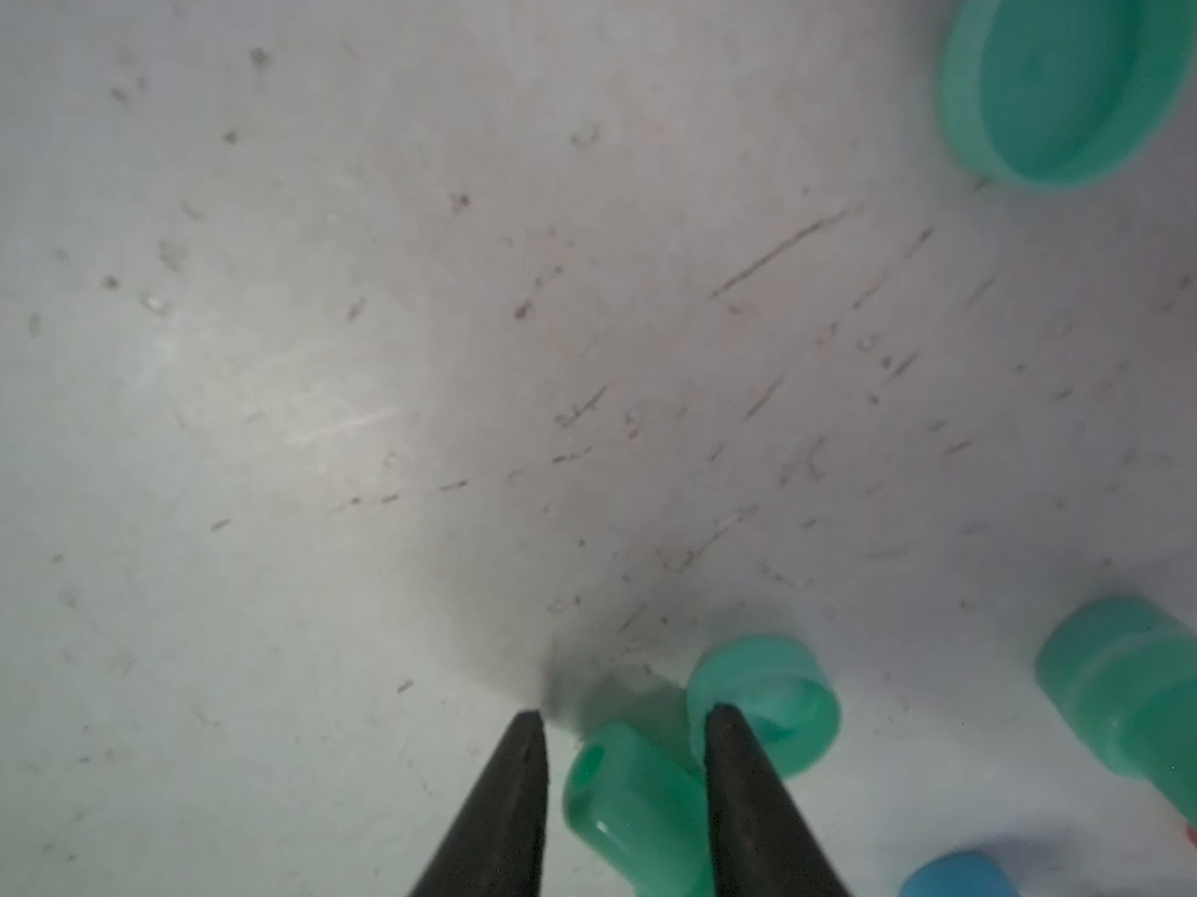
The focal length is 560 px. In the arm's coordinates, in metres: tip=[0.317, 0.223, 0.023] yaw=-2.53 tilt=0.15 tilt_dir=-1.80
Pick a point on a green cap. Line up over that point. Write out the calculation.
Green cap: pixel (768, 704)
Going straight down, the gripper lands at: (625, 740)
Gap right in the picture: about 0.026 m
Gap up in the picture: about 0.001 m
Picture right, in the arm's axes = (cos(yaw), sin(yaw)) = (cos(-2.53), sin(-2.53)) = (-0.819, -0.574)
Picture up, in the arm's axes = (-sin(yaw), cos(yaw)) = (0.574, -0.819)
Move = gap right * picture right + gap up * picture up = 0.026 * (-0.819, -0.574) + 0.001 * (0.574, -0.819) = (-0.021, -0.016) m
Target = tip + move = (0.317, 0.223) + (-0.021, -0.016) = (0.296, 0.207) m
Length of the move = sqrt((-0.021)^2 + (-0.016)^2) = 0.026 m
Lined up before the move (within 0.02 m)? 0.026 >= 0.02, so no
